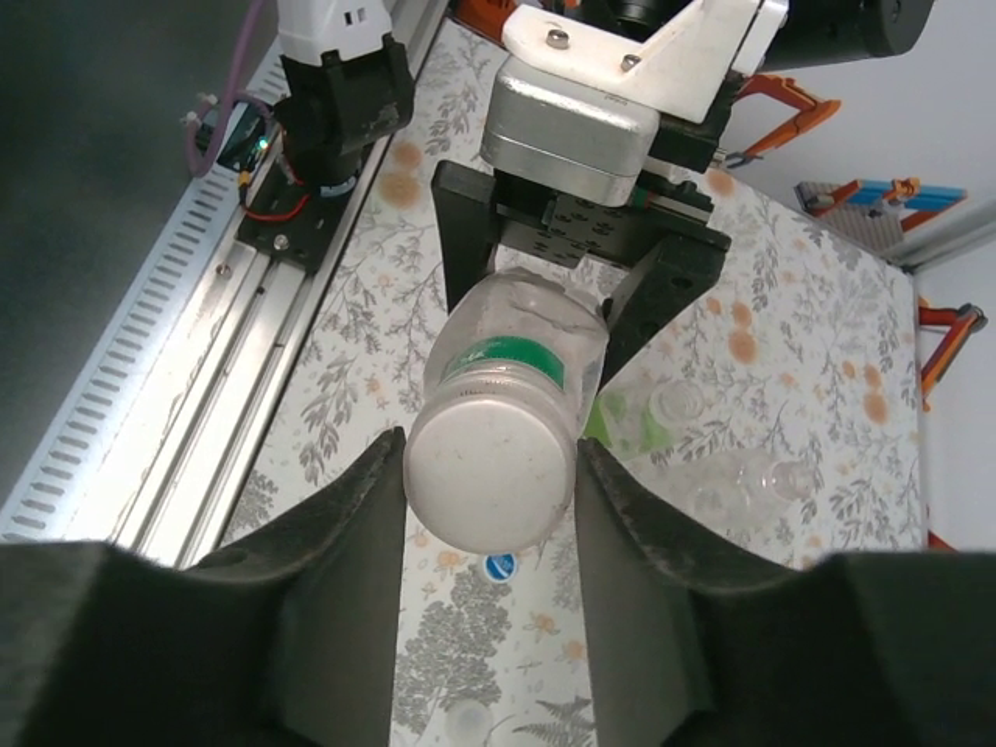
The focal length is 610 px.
What's the forward offset of the blue cap seen at (501, 567) from the fingertips along the tool axis (inches)? Number only. 4.6
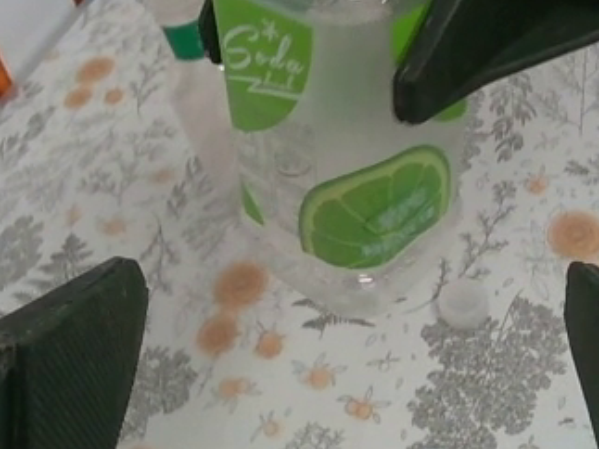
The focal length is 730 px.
What's the forward offset of the whitish cap seen at (460, 305) from the fingertips along the tool axis (inches)? Number only. 6.3
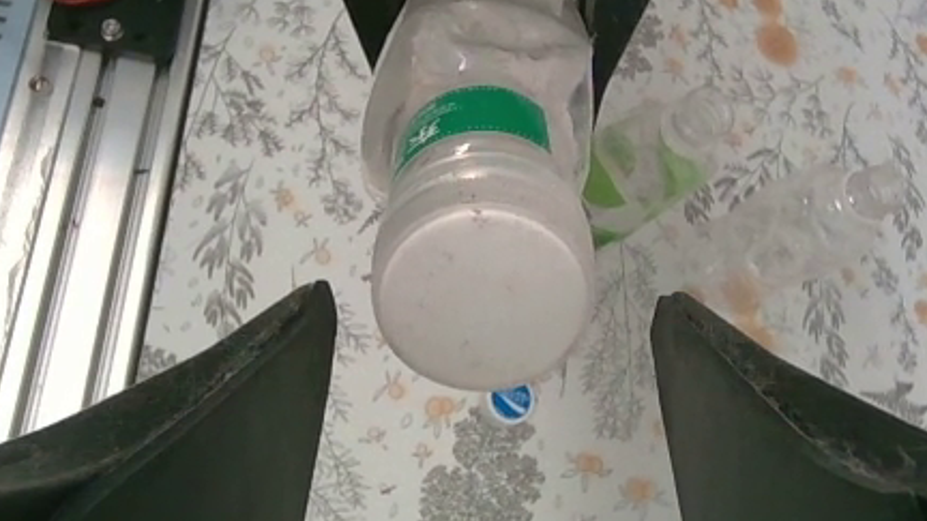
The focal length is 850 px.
What's the forward offset of the labelled bottle seen at (475, 151) from the fingertips along the tool axis (inches)? Number only. 1.0
